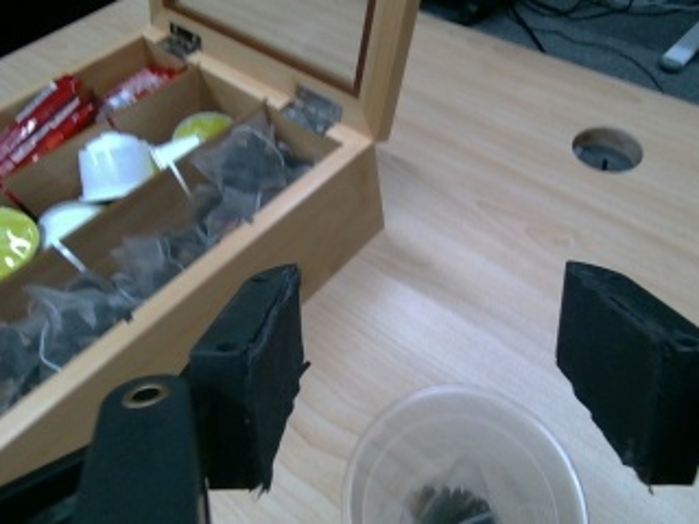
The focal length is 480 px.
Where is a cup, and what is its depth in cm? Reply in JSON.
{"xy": [116, 158], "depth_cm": 27.0}
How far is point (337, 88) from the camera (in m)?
0.267
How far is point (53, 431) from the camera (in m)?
0.189
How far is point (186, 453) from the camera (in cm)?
5.5
